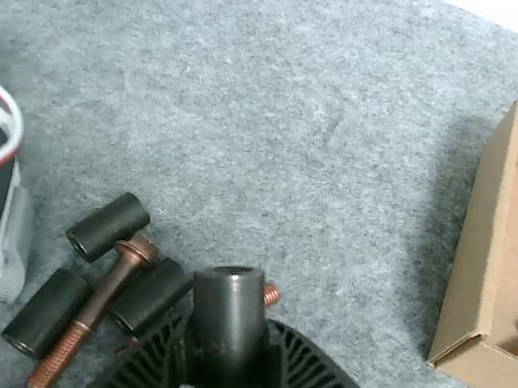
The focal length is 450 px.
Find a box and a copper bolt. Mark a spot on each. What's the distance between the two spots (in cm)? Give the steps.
Box: at (505, 292), depth ≈ 22.1 cm
Copper bolt: at (138, 251), depth ≈ 18.9 cm
Gap in the image plane ≈ 17.1 cm
Depth gap = 22.1 - 18.9 = 3.2 cm
Total distance = sqrt(gap in the image plane^2 + depth gap^2) = sqrt(17.1^2 + 3.2^2) = 17.4 cm
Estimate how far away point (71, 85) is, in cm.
25.4
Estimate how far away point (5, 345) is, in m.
0.18
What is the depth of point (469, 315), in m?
0.18
